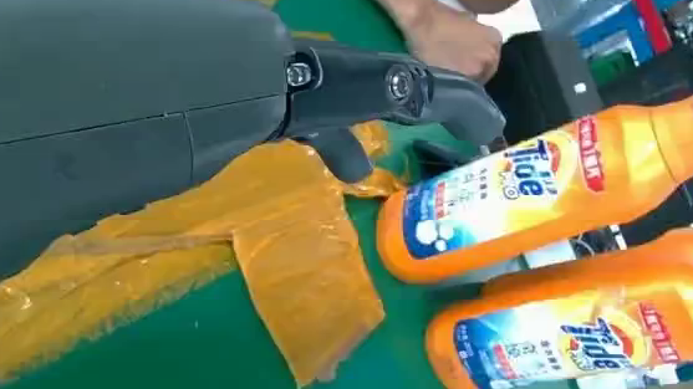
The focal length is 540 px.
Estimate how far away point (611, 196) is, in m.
0.386
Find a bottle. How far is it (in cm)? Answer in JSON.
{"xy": [587, 175], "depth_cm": 38.9}
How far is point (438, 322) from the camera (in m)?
0.494
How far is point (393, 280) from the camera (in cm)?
48.0
